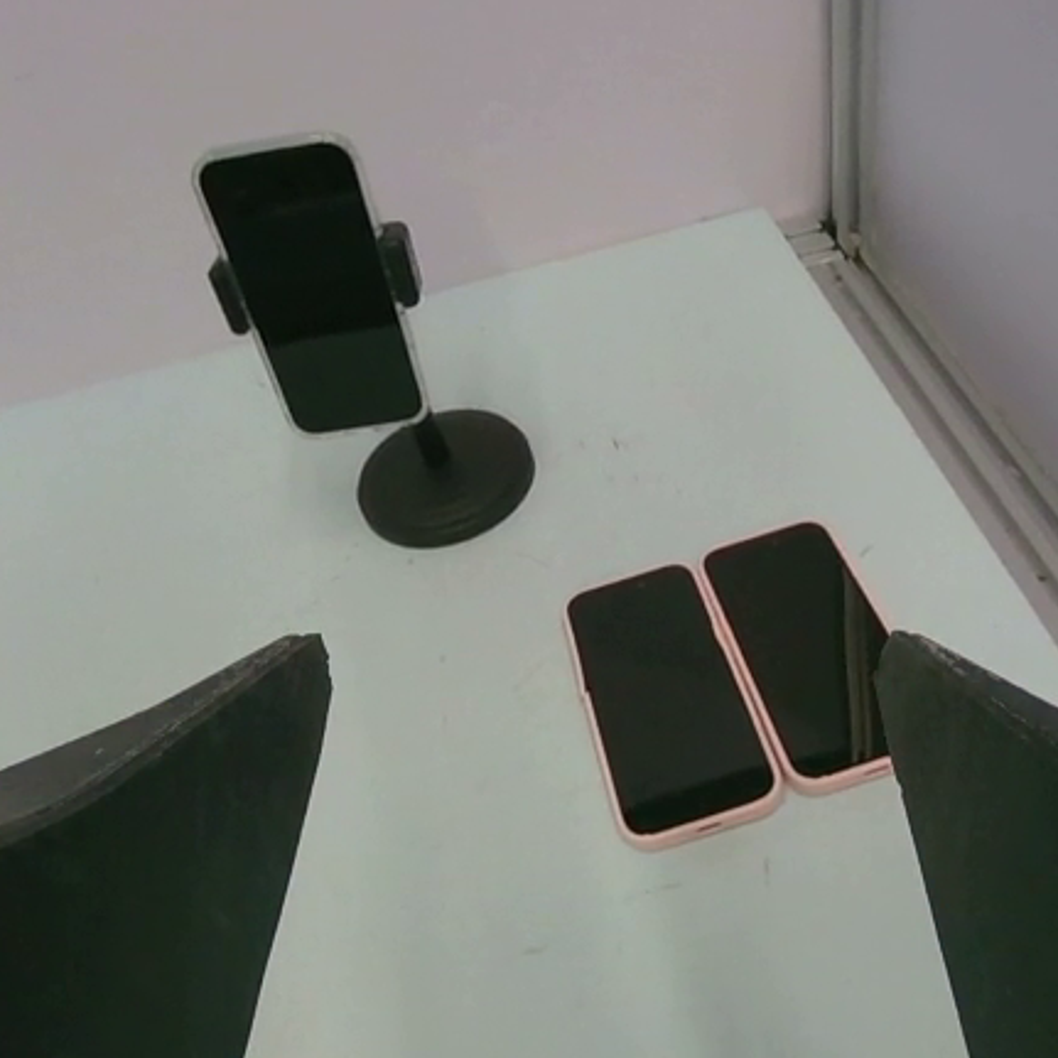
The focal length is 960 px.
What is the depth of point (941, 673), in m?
0.125
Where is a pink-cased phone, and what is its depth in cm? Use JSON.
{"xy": [779, 749], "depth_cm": 42.9}
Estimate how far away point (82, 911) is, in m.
0.082
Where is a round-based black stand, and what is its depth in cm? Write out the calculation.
Location: (440, 479)
Edge pixels: (365, 519), (523, 440)
Size in pixels = sqrt((523 - 365)**2 + (519 - 440)**2) = 177 px
Real size ~ 10.7 cm
Distance = focal length * real size / size in pixels = 960 * 10.7 / 177 = 58.0 cm
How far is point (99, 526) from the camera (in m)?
0.633
